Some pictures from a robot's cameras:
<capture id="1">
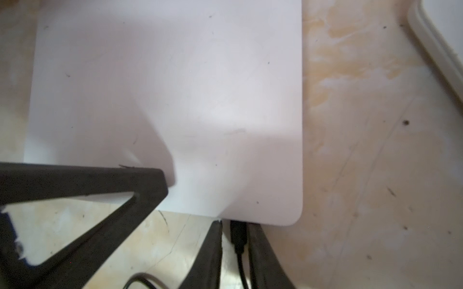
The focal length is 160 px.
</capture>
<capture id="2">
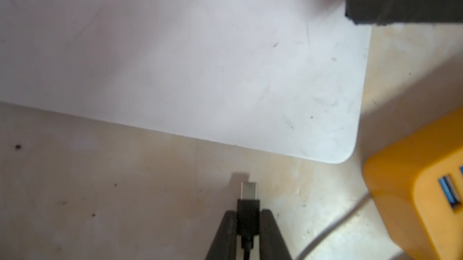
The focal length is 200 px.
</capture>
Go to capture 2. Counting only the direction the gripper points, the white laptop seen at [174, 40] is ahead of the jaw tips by 32 mm.
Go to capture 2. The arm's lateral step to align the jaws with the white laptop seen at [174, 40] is 32 mm to the left.
